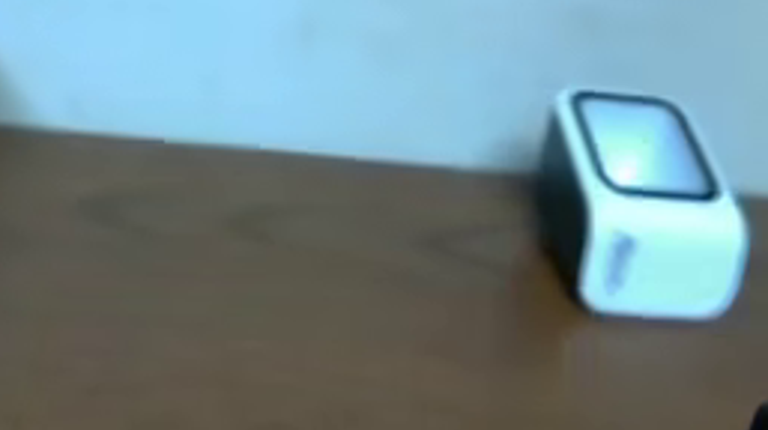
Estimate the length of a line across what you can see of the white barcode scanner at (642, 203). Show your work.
True size ≈ 12.9 cm
Edges: (634, 316), (650, 96)
Apparent size = √((650 - 634)² + (316 - 96)²) = 221 px
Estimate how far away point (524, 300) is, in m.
0.53
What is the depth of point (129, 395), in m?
0.42
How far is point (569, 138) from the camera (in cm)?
53.5
